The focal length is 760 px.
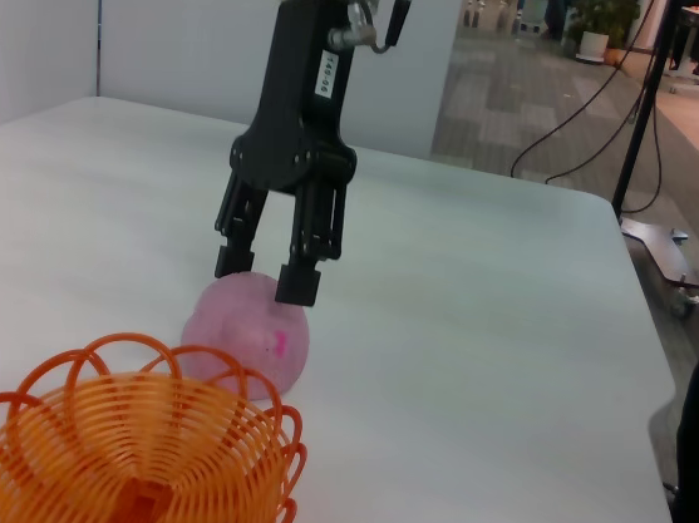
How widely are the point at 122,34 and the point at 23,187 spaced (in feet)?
1.059

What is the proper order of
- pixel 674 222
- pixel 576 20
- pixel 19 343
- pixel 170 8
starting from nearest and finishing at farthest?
pixel 19 343 → pixel 170 8 → pixel 674 222 → pixel 576 20

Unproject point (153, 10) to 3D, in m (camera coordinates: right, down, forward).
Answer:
(-0.213, -0.274, 0.830)

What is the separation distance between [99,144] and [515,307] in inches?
16.31

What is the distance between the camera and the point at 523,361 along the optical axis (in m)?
0.455

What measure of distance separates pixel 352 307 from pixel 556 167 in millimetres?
2339

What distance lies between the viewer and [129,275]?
48.1cm

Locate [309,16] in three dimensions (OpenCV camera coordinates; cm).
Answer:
(-1.7, -10.5, 32.7)

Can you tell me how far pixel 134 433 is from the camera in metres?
0.306

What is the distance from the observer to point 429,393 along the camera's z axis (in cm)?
41.0

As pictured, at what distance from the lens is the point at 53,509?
0.274 m

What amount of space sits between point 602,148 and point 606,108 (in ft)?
2.422

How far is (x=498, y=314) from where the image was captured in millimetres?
506

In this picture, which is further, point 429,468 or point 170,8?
point 170,8

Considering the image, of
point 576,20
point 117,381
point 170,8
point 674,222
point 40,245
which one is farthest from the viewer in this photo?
point 576,20

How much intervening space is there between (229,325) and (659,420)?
23.8 cm

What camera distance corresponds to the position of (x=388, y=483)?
0.340 metres

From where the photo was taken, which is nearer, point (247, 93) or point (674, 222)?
point (247, 93)

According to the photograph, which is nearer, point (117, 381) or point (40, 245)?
point (117, 381)

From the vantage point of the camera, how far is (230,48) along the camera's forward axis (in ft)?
2.744

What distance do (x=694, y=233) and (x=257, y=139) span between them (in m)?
2.219

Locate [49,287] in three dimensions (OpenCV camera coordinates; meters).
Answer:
(-0.178, 0.016, 0.453)

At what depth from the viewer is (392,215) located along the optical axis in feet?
2.123
